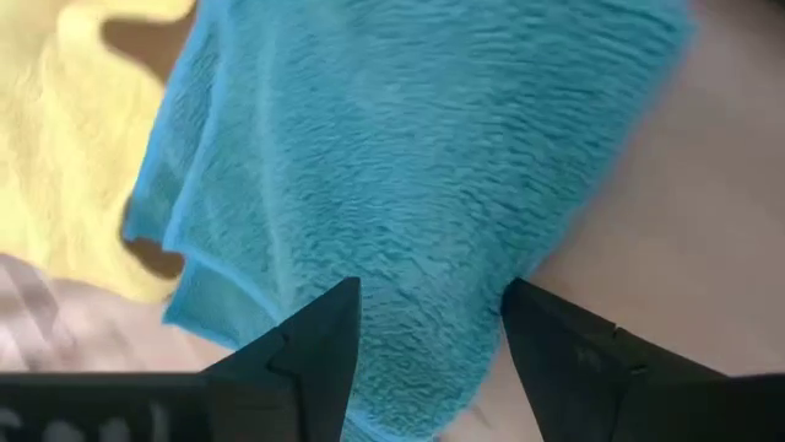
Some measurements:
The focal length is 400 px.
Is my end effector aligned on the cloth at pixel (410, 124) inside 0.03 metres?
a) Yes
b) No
b) No
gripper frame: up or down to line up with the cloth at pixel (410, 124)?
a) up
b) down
a) up
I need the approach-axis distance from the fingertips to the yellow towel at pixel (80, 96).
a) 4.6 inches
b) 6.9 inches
a) 4.6 inches
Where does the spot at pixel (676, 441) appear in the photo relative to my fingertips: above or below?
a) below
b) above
a) below
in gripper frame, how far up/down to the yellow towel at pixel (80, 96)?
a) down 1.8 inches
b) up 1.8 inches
b) up 1.8 inches
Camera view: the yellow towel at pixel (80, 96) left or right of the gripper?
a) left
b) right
a) left
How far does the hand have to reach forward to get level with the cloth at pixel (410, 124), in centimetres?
1.5 centimetres
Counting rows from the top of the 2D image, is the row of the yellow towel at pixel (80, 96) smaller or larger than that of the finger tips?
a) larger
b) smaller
b) smaller
